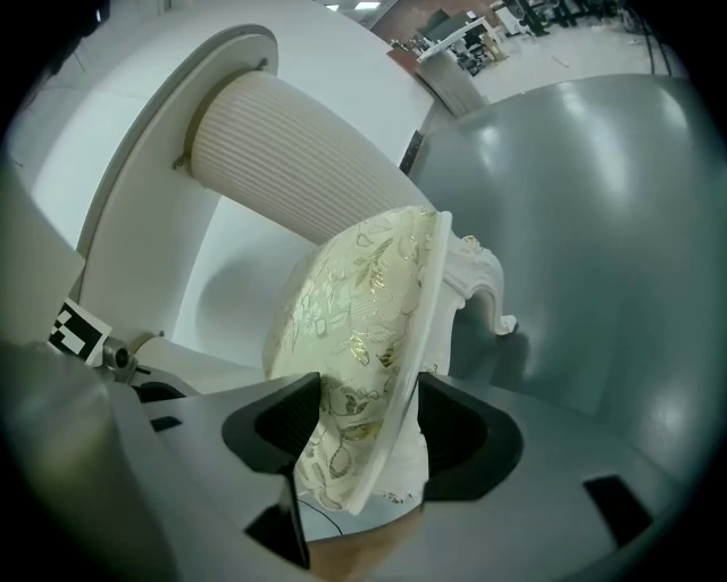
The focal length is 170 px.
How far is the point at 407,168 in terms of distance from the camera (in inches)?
32.20

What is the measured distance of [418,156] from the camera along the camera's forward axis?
810 millimetres

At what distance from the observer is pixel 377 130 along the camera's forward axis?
693mm
